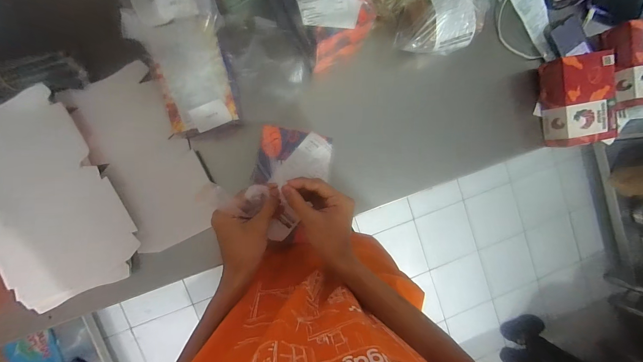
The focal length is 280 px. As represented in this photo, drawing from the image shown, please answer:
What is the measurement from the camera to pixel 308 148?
43.3 centimetres

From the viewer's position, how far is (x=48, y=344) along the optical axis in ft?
3.74

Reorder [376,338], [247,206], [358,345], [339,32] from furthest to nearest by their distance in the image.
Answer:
[339,32] > [247,206] > [376,338] > [358,345]

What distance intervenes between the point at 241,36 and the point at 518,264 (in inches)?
72.45

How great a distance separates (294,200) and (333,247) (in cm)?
8.0

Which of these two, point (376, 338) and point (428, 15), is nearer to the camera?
point (376, 338)

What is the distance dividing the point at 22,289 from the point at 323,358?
1.802 feet

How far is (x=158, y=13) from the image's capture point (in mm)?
435

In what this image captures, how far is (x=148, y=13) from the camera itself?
435mm

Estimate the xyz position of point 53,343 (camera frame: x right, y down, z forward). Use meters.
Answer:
(-1.126, 0.682, 1.163)

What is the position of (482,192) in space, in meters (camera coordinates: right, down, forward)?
(0.847, 0.059, 1.459)

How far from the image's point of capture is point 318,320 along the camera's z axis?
0.33 metres

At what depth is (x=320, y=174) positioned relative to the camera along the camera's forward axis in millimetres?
444

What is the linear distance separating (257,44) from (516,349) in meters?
1.97

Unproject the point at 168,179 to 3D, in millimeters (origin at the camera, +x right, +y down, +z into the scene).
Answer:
(-298, -3, 540)

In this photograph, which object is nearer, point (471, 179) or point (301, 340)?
point (301, 340)

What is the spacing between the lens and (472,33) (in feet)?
1.69

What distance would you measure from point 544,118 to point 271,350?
0.70m

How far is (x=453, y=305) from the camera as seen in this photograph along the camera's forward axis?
1540mm

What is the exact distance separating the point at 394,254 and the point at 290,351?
1349 millimetres

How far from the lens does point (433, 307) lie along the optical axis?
5.010 ft

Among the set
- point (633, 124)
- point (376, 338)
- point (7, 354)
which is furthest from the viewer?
point (633, 124)

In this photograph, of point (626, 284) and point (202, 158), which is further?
point (626, 284)
